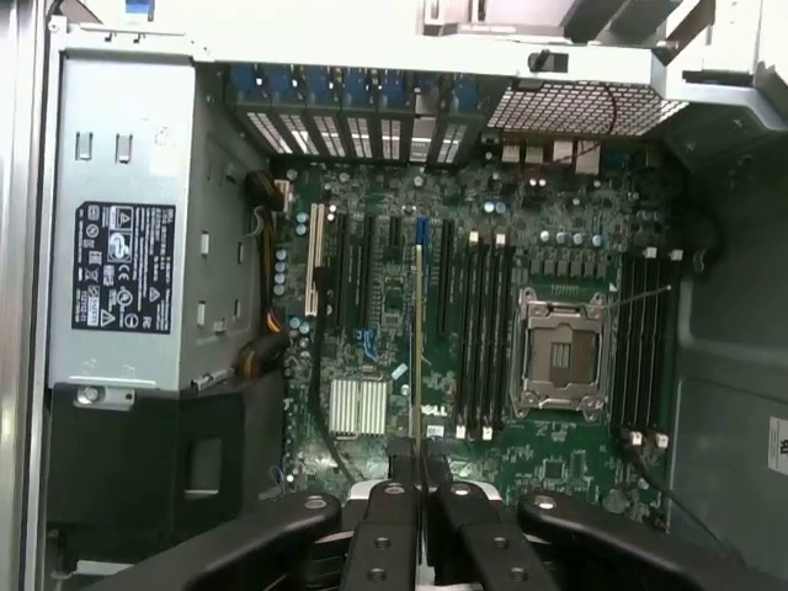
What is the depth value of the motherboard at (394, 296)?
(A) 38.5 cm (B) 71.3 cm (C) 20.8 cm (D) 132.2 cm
A

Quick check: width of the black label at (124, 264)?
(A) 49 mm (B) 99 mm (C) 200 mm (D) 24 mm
A

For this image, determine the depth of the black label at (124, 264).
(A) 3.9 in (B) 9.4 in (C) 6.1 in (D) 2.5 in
B

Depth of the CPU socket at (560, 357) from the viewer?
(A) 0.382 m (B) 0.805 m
A

